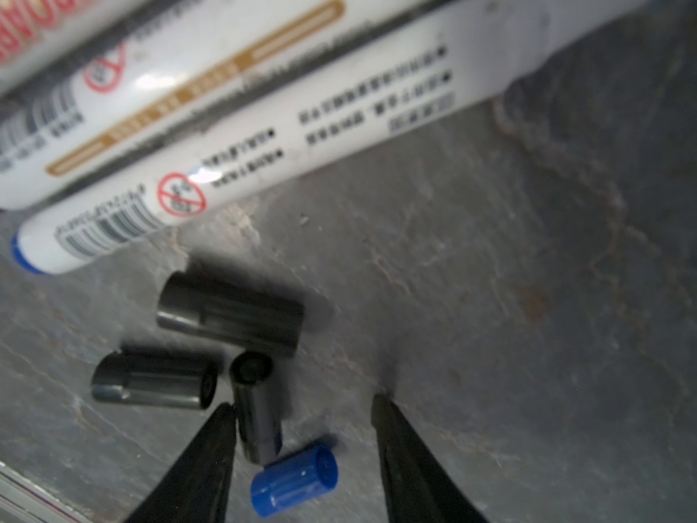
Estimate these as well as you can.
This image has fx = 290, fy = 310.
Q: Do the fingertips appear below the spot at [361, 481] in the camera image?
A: no
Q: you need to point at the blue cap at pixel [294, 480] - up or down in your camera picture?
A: down
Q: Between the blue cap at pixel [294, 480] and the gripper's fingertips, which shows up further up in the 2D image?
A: the gripper's fingertips
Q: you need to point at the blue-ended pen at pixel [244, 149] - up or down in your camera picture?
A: up
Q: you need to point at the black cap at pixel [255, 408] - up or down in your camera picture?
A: up
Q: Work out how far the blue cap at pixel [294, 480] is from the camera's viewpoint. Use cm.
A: 10.0 cm
